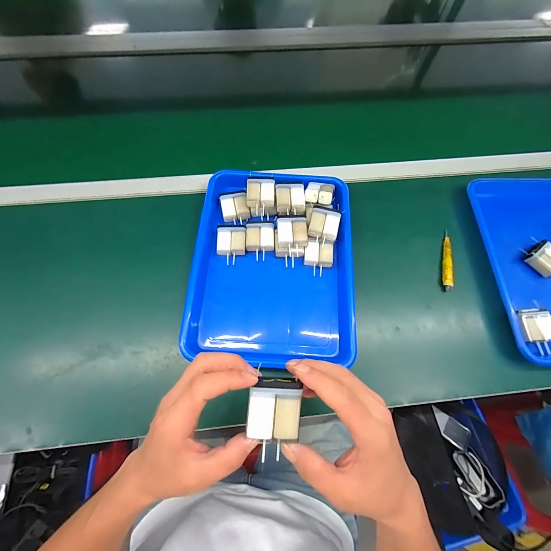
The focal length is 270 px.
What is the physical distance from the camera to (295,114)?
831 mm

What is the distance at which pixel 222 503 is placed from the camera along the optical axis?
15.26 inches

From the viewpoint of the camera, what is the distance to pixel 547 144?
2.761 feet

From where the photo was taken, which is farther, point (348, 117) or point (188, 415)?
point (348, 117)

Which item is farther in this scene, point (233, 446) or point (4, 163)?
point (4, 163)

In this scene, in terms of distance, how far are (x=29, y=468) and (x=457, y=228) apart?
0.95 meters

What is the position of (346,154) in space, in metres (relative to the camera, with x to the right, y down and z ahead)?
(0.247, -0.420, 0.928)

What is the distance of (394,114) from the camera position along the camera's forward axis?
850 millimetres

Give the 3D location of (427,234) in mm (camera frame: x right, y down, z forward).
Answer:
(275, -74, 486)

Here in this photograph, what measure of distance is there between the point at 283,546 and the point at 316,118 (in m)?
0.98

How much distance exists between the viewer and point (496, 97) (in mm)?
825

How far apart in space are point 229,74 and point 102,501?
6.542 ft

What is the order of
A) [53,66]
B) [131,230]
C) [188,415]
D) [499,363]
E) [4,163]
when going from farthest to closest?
[53,66]
[4,163]
[131,230]
[499,363]
[188,415]

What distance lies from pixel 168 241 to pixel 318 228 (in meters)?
0.29

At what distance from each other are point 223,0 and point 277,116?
2.678ft

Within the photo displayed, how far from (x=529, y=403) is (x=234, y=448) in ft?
3.64

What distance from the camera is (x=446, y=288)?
0.45 meters

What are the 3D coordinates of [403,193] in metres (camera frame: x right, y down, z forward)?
(0.243, -0.157, 0.509)

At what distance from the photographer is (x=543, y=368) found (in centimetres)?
39.4

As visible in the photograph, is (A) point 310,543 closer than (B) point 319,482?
No

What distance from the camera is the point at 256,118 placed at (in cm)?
81.7

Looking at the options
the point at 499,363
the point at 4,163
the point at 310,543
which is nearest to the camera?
the point at 310,543

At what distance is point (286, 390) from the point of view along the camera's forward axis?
240 millimetres
